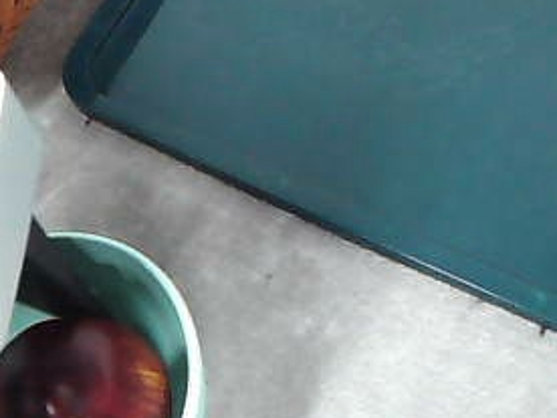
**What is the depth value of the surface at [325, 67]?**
404 millimeters

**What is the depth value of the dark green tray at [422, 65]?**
395 millimeters

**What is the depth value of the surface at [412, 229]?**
362 millimeters

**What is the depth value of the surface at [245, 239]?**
377 millimeters

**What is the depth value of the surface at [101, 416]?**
288 millimeters

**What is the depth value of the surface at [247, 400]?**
346 millimeters

